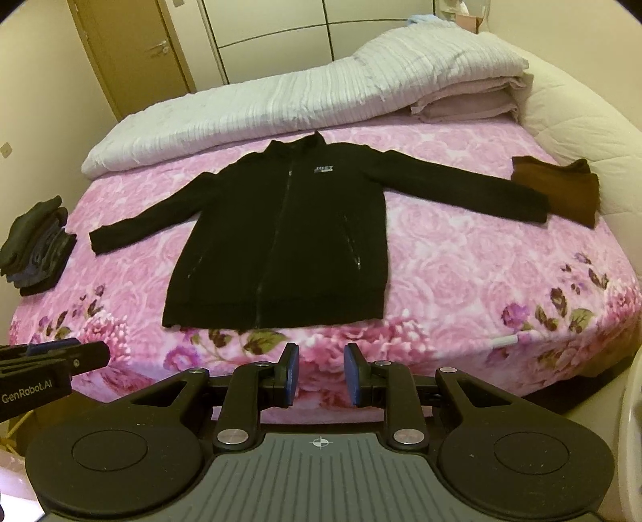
- Find the distance between the spot at pixel (211,286) and the camera. No need to be exact. Don't use digits.
- six hundred two millimetres
- which is deeper the spot at pixel (381,109) or the spot at pixel (267,78)
- the spot at pixel (267,78)
- How far is the spot at pixel (381,109) from the spot at pixel (211,286)? No need to be exact. Don't use digits.
- eight hundred twenty millimetres
- is the spot at pixel (481,235) further away than 1000 millimetres from cam
Answer yes or no.
- no
- what depth is the spot at pixel (401,113) at
No need to be exact. Don't use digits.
- nine hundred eighty-five millimetres
- How far is the spot at pixel (355,75) from where the picture was taken? No need to be exact. Don't use digits.
- one thousand twenty millimetres
- What's the z-distance of the spot at pixel (376,64) from the camera? No need to be exact. Don't use digits.
- nine hundred seventy-six millimetres
